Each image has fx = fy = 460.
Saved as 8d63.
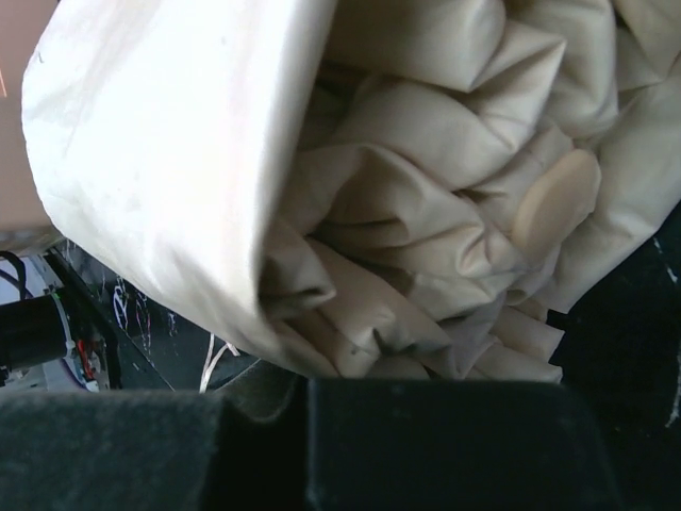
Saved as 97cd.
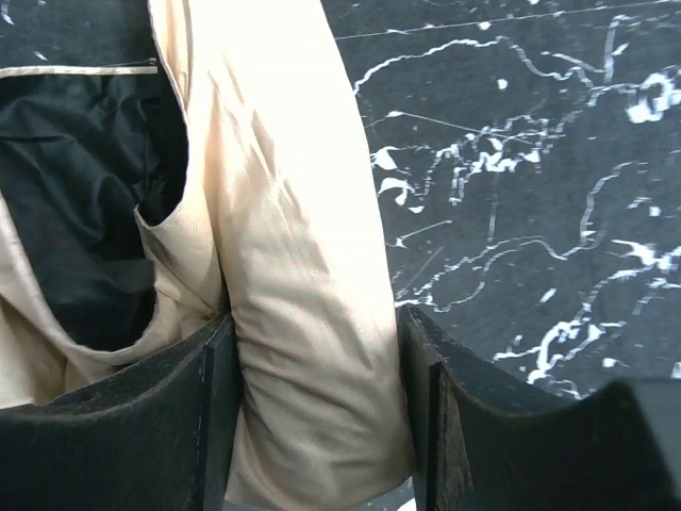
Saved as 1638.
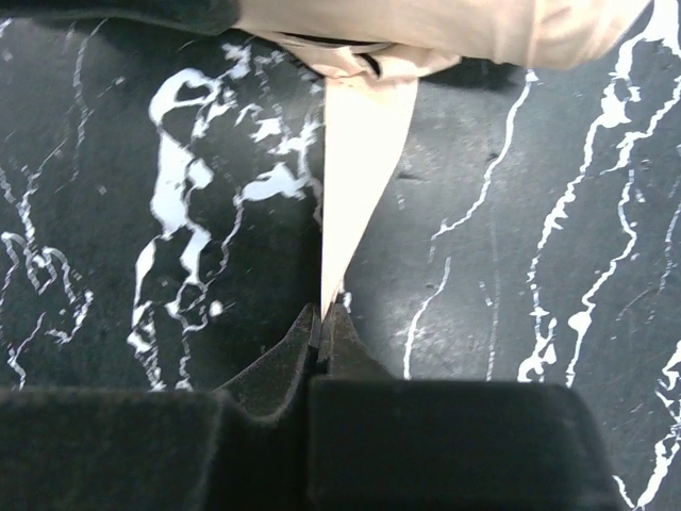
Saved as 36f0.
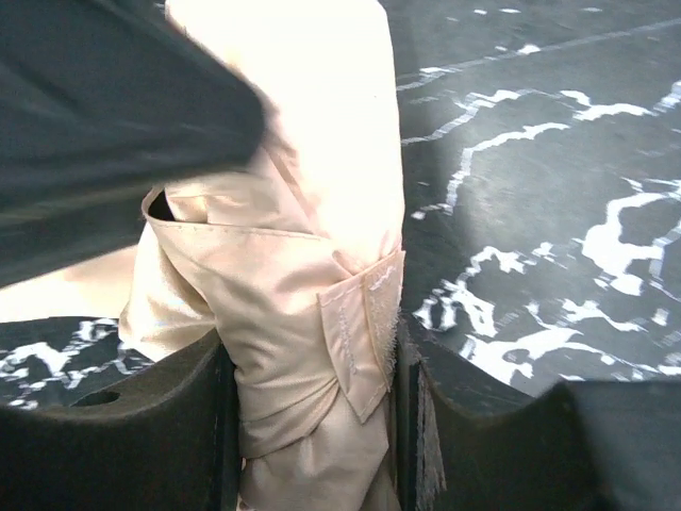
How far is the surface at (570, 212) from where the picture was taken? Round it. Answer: Approximately 14 cm.
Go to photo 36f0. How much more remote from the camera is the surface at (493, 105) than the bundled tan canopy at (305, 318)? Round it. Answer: The surface at (493, 105) is farther by 4 cm.
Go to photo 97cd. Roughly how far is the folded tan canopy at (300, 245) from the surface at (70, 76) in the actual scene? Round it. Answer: roughly 9 cm
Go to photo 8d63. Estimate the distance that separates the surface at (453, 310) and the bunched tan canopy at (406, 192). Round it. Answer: Estimated: 2 cm.
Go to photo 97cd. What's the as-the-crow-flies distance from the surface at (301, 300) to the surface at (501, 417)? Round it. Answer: It's about 7 cm.
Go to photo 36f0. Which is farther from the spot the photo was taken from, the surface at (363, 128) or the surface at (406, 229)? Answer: The surface at (406, 229) is more distant.
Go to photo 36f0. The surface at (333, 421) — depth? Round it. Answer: 10 cm, roughly.
